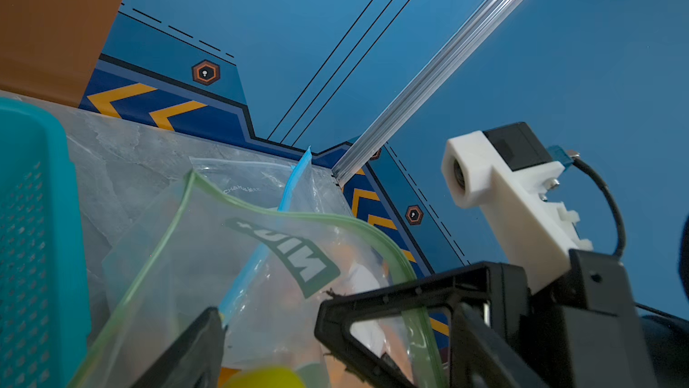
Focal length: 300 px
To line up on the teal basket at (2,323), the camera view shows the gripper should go down.
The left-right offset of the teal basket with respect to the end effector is 24.9 cm to the left.
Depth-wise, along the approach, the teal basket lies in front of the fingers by 8.4 cm.
